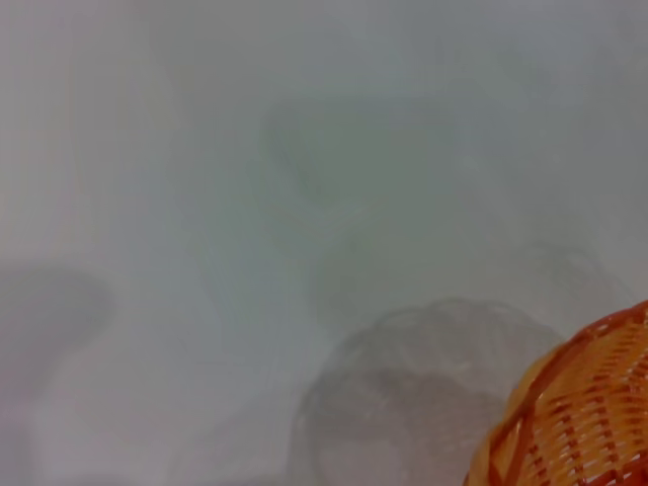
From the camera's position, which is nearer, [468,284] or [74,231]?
[74,231]

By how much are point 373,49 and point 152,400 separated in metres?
0.221

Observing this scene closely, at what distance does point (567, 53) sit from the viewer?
0.416 m

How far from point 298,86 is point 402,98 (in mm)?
62

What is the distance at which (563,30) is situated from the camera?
422 mm

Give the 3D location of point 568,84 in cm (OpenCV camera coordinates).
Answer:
(16.4, -10.5, 40.5)

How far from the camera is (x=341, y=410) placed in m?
0.264

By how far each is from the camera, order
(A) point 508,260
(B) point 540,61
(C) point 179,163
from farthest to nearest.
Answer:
(B) point 540,61, (A) point 508,260, (C) point 179,163

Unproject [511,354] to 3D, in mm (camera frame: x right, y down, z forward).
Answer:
(98, 55, 311)

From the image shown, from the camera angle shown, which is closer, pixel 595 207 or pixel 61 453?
pixel 61 453

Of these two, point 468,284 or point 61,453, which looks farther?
point 468,284

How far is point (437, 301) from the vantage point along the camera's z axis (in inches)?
11.97

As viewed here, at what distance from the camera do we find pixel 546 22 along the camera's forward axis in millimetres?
418

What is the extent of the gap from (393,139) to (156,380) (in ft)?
0.571

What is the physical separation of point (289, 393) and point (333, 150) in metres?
0.123

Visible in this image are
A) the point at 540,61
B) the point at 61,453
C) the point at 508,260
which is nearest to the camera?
the point at 61,453

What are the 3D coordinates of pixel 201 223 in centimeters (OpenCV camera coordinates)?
(-5.0, -1.0, 26.7)

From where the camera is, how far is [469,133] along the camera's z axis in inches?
13.88

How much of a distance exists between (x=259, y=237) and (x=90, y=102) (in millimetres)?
91

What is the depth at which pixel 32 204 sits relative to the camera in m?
0.240

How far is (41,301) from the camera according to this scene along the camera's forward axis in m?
0.230

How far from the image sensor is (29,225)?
0.237 metres

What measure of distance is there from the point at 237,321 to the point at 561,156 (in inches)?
9.23
